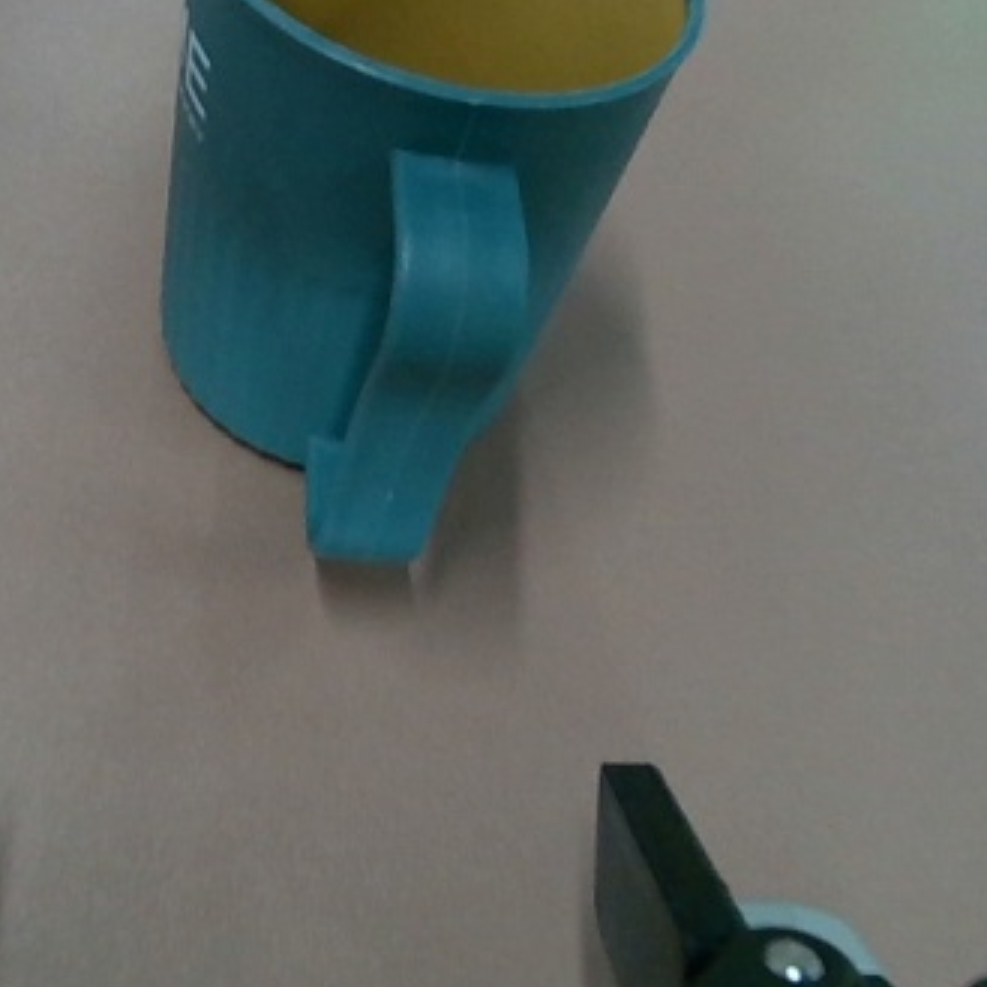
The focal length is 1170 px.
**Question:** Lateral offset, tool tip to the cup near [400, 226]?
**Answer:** 1.9 cm to the right

